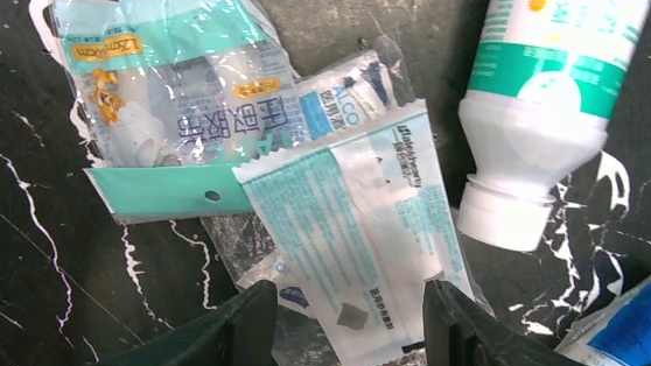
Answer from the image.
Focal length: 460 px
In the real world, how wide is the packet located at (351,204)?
0.057 meters

